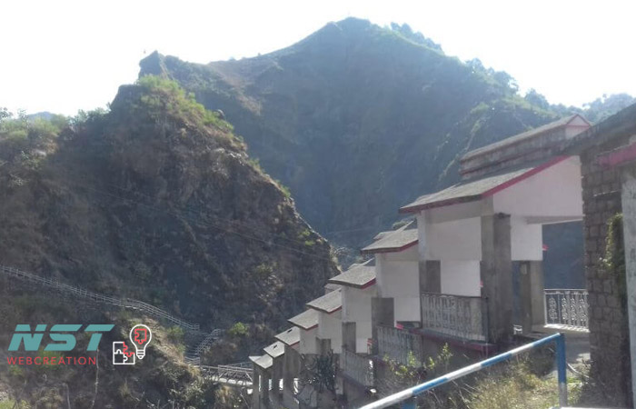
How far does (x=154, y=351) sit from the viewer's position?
29094mm

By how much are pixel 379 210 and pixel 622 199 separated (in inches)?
2749

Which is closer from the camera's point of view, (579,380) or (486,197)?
(579,380)

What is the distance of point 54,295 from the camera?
3117 cm

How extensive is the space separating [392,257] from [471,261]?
1.74m

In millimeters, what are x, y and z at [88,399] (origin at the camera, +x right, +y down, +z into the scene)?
(-8949, 7602, 24641)

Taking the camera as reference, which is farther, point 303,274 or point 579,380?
point 303,274

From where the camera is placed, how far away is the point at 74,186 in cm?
3897

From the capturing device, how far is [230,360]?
34875 mm

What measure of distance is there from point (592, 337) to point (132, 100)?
4159 centimetres

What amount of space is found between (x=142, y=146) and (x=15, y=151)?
25.1 feet

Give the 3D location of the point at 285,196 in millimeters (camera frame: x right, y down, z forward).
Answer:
(-2293, -549, 44906)

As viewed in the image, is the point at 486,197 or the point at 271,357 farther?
the point at 271,357

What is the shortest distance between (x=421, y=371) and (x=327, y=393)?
274 inches

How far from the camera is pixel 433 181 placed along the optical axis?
71.6m

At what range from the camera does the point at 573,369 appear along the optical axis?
310 inches

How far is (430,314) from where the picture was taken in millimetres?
11516

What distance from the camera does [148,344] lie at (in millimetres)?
29641

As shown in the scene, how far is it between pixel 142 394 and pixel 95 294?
8.26 meters

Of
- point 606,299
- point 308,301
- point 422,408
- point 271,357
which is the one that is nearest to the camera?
point 606,299

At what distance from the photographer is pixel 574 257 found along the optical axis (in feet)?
169

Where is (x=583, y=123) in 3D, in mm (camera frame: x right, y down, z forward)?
(4447, -1361, 10570)

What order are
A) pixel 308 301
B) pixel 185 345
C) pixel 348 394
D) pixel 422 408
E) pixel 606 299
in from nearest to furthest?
pixel 606 299, pixel 422 408, pixel 348 394, pixel 185 345, pixel 308 301
